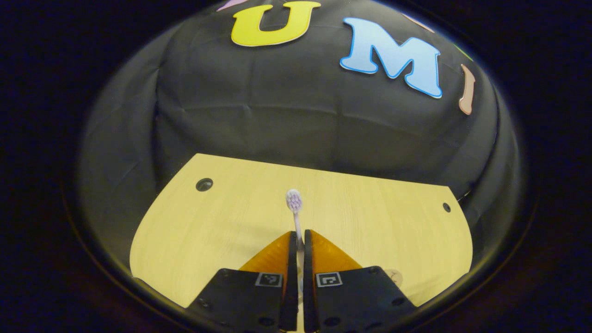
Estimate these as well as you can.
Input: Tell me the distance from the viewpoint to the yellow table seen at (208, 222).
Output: 29.9 cm
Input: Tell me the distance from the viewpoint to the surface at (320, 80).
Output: 38.9 cm
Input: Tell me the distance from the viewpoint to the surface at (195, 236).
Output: 25.9 cm
